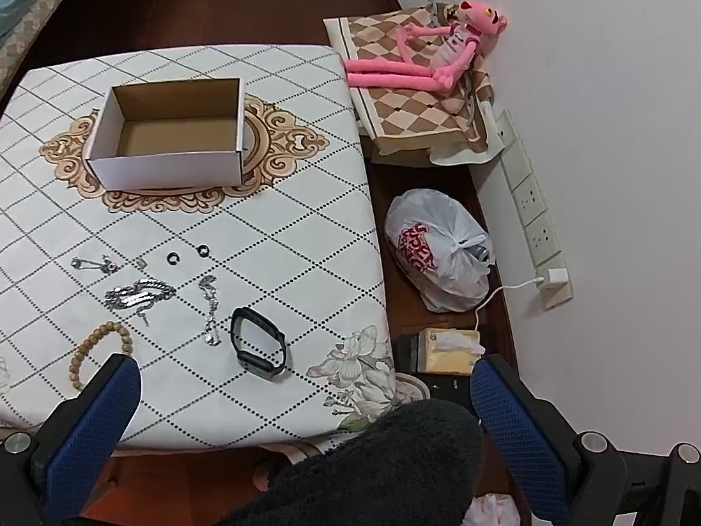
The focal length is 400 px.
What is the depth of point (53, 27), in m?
1.209
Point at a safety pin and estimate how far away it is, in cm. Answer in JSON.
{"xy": [103, 266], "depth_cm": 41.2}
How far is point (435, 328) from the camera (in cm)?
86.9
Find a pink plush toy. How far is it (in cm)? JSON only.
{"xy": [457, 59], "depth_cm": 76.3}
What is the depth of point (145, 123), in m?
0.494
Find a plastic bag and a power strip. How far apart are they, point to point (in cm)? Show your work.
Plastic bag: at (443, 248), depth ≈ 75.3 cm
Power strip: at (531, 207), depth ≈ 71.9 cm
Offset across the image ≈ 21.2 cm
Depth offset = 75.3 - 71.9 = 3.4 cm
Straight-line distance = √(offset across the image² + depth offset²) = √(21.2² + 3.4²) = 21.5 cm
